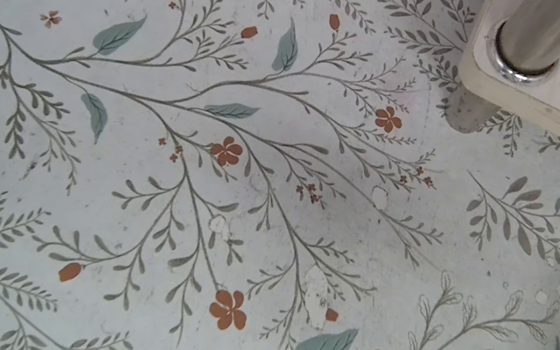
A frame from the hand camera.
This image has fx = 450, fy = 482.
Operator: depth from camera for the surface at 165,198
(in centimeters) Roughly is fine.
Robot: Its depth is about 23 cm.
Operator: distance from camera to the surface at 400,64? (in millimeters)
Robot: 251 mm or so.
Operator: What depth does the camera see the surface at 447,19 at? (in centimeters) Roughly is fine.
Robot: I'd estimate 26 cm.
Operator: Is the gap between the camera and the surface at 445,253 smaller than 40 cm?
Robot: yes
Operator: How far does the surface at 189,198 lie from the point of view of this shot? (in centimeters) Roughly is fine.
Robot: Roughly 23 cm from the viewpoint.
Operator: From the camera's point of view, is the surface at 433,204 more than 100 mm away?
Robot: yes
